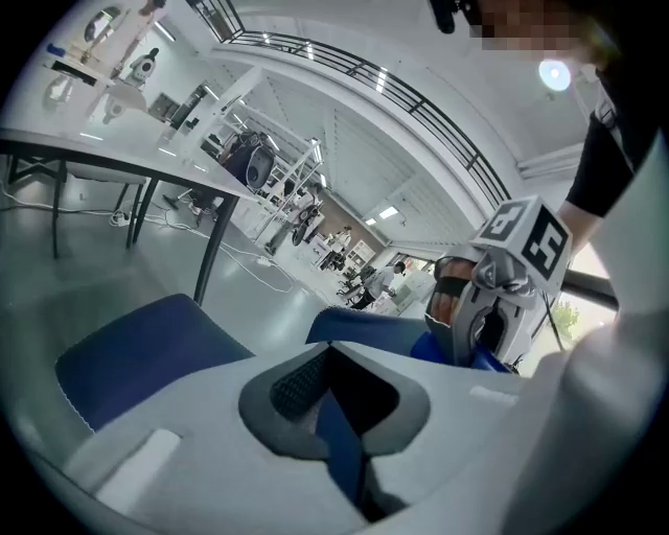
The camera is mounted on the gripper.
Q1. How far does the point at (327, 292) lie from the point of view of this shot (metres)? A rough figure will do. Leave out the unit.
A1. 3.9

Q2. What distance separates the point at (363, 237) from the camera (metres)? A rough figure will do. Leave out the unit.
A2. 6.1

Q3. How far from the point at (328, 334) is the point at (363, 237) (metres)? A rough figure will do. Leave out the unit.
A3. 6.0

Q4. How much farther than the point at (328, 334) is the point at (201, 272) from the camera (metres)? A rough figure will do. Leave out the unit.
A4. 0.2

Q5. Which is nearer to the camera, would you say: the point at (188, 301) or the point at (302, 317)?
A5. point at (188, 301)

